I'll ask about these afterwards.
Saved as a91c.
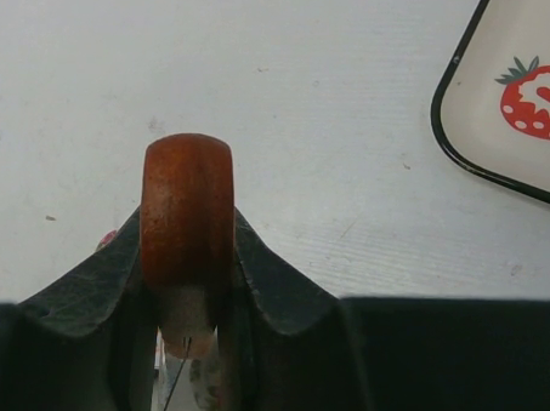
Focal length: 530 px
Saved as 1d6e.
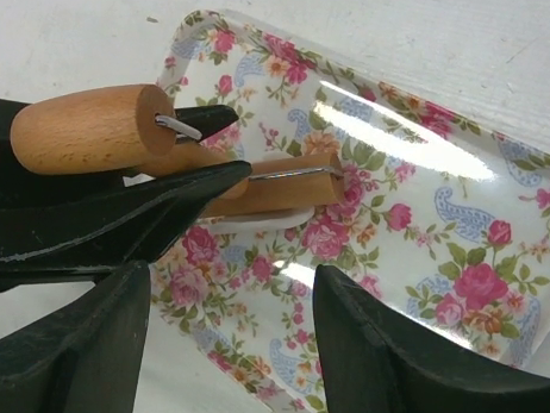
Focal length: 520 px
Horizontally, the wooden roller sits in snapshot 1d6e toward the left.
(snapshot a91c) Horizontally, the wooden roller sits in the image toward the left.
